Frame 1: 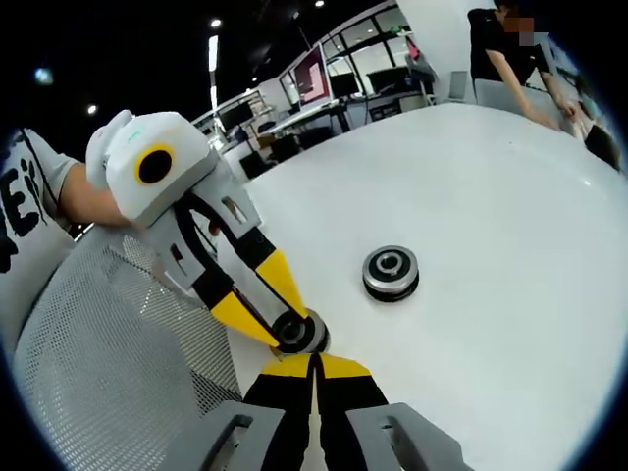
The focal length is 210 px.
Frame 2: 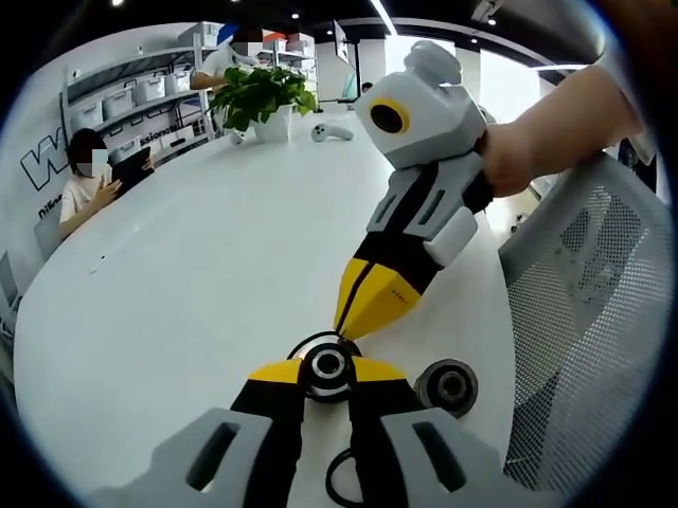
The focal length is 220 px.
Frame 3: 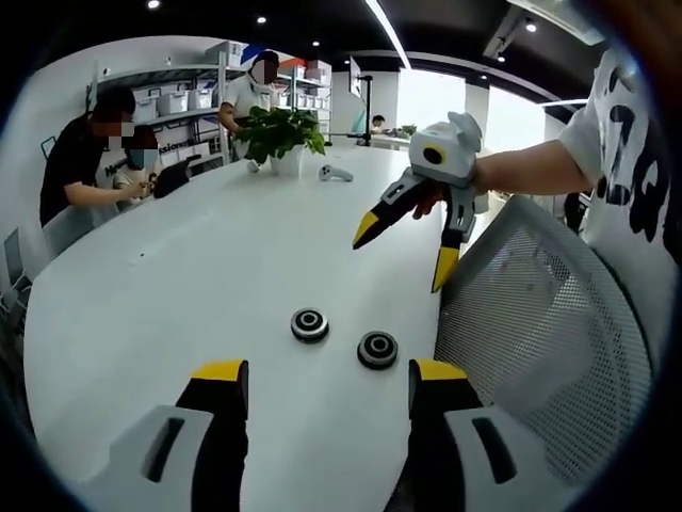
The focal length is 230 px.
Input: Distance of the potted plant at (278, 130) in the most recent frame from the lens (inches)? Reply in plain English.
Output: I'd estimate 27.7 in.
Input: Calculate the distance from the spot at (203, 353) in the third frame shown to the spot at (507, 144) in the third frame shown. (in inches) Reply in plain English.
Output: Roughly 228.0 in in a straight line.
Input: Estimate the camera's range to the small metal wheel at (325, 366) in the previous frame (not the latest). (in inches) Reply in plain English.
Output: The camera is 4.9 in from the small metal wheel at (325, 366) in the previous frame (not the latest).
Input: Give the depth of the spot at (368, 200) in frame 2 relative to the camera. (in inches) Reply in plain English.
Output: Its depth is about 12.2 in.
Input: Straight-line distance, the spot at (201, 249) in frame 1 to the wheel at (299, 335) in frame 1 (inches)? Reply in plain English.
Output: They're about 3.6 in apart.
